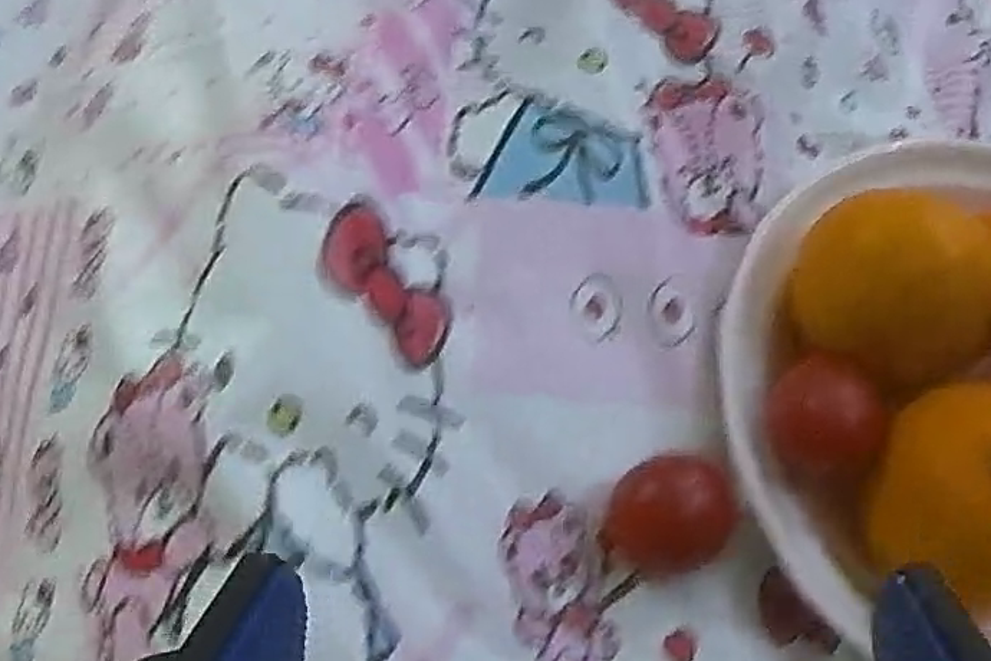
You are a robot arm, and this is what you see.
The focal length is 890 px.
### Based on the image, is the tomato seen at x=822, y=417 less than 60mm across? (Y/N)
Y

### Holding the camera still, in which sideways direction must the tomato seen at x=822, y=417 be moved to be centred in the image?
left

